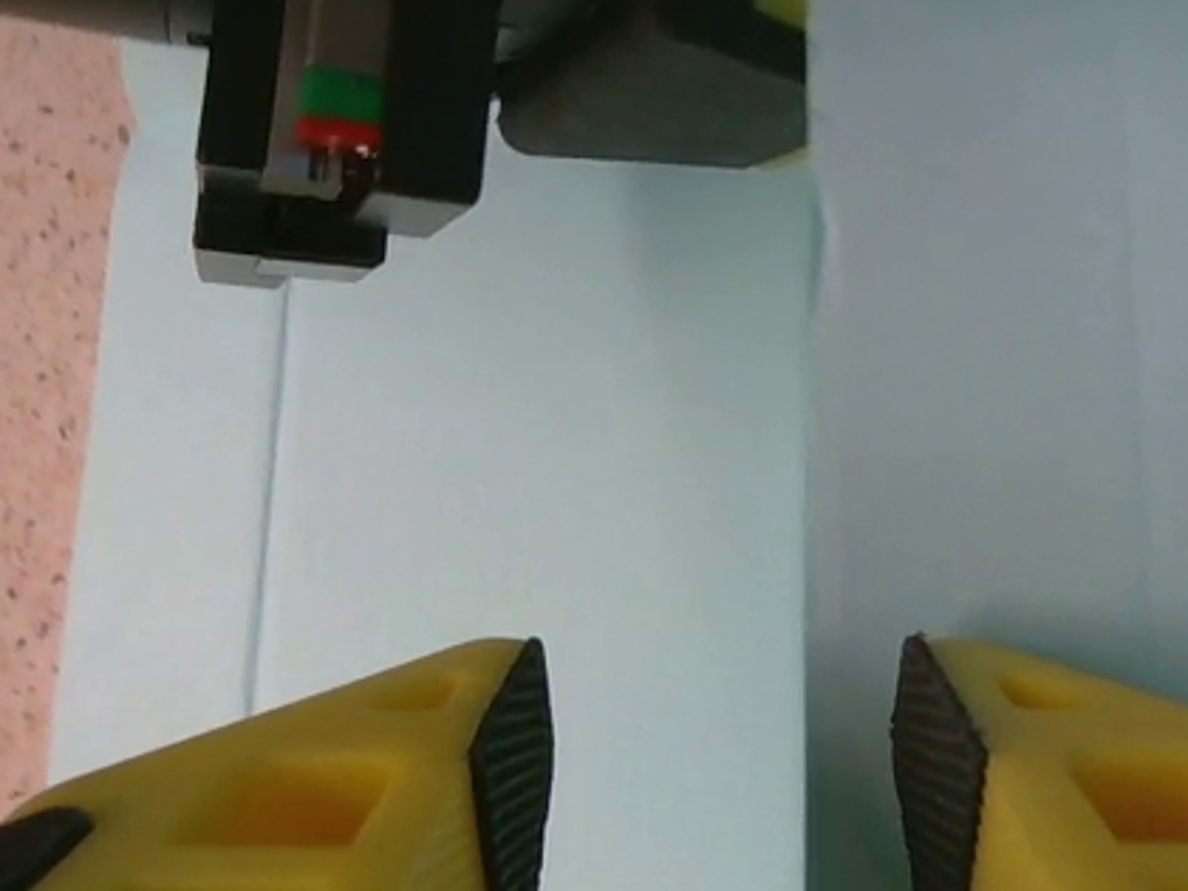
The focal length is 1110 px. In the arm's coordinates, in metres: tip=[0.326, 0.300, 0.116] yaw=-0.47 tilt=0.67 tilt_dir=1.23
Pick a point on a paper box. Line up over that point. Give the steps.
Paper box: pixel (538, 530)
Going straight down, the gripper lands at: (784, 598)
Error right in the image: about -0.046 m
Error up in the image: about 0.013 m
Image right, in the arm's axes = (cos(yaw), sin(yaw)) = (cos(-0.47), sin(-0.47)) = (0.892, -0.453)
Image up, in the arm's axes = (-sin(yaw), cos(yaw)) = (0.453, 0.892)
Move = error right * image right + error up * image up = -0.046 * (0.892, -0.453) + 0.013 * (0.453, 0.892) = (-0.035, 0.032) m
Target = tip + move = (0.326, 0.300) + (-0.035, 0.032) = (0.291, 0.332) m
Length of the move = sqrt((-0.035)^2 + 0.032^2) = 0.047 m
Lined up to begin with (within 0.02 m)? 0.047 >= 0.02, so no
